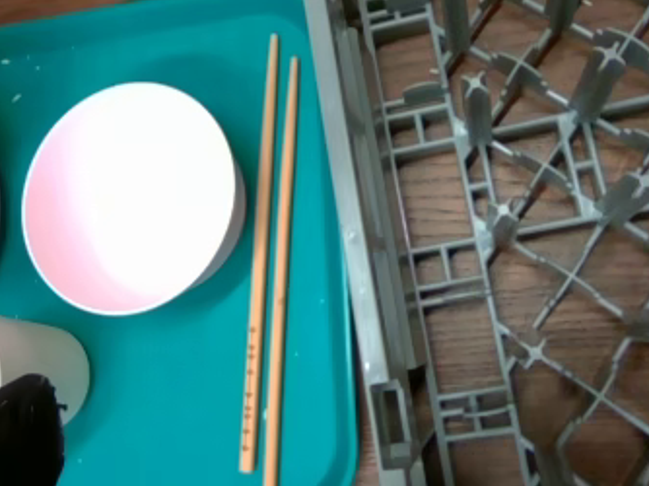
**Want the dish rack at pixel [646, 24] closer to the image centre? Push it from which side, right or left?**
Right.

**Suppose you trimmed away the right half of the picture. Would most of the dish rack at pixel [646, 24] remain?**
No.

